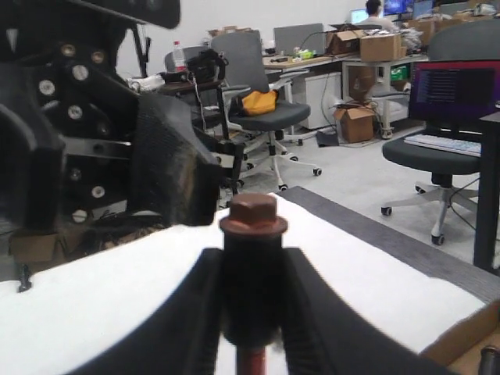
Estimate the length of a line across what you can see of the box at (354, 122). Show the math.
Real size: about 31.1 cm
Edges: (353, 107), (356, 141)
Size in pixels = sqrt((356 - 353)^2 + (141 - 107)^2) = 34 px
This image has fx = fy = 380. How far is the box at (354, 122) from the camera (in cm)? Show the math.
Depth = focal length * real size / size in pixels = 380 * 31.1 / 34 = 347.6 cm
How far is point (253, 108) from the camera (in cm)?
271.2
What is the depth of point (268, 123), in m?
2.523
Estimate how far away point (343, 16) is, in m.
5.009
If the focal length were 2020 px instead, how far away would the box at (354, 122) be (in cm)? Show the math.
Depth = focal length * real size / size in pixels = 2020 * 31.1 / 34 = 1847.7 cm
